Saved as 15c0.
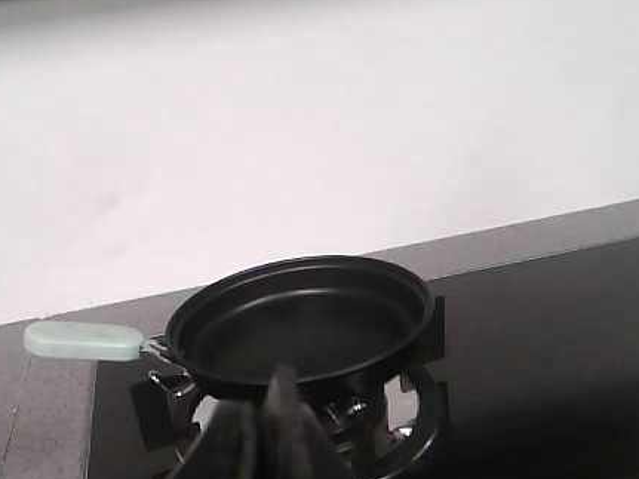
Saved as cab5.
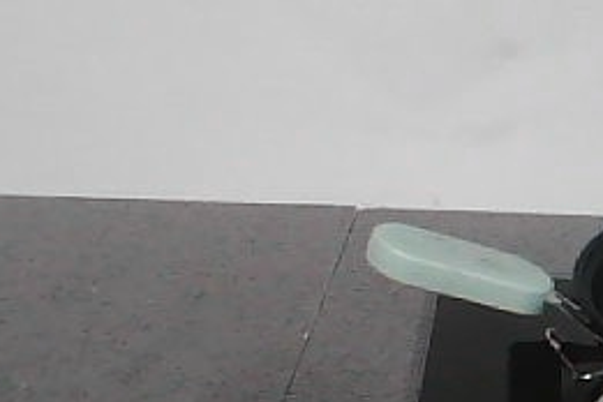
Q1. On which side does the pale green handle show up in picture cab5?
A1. Right.

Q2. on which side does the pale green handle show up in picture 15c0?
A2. Left.

